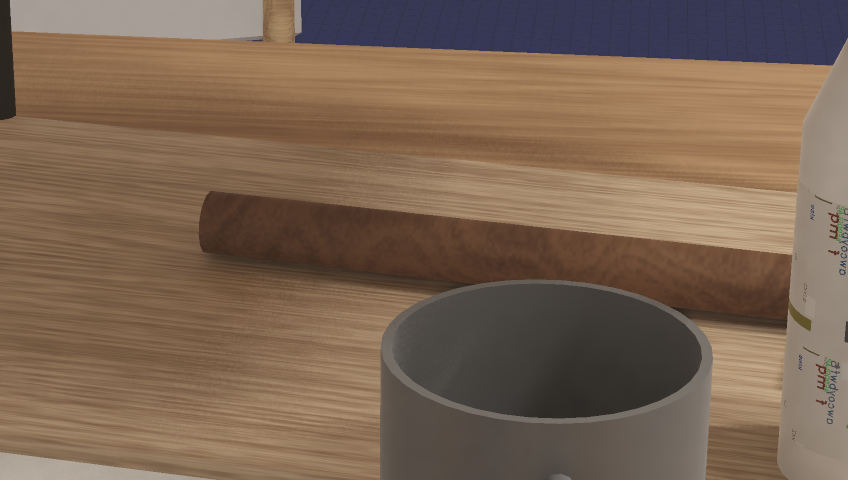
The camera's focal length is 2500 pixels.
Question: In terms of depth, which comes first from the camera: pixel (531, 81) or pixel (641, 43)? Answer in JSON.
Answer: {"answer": "pixel (531, 81)"}

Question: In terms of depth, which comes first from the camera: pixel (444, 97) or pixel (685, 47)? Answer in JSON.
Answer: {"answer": "pixel (444, 97)"}

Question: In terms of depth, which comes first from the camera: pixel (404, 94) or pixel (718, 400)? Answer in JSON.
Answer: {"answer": "pixel (718, 400)"}

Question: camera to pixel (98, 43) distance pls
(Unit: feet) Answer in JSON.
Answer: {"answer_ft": 4.1}

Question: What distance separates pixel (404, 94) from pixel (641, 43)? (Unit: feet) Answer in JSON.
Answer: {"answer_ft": 9.1}

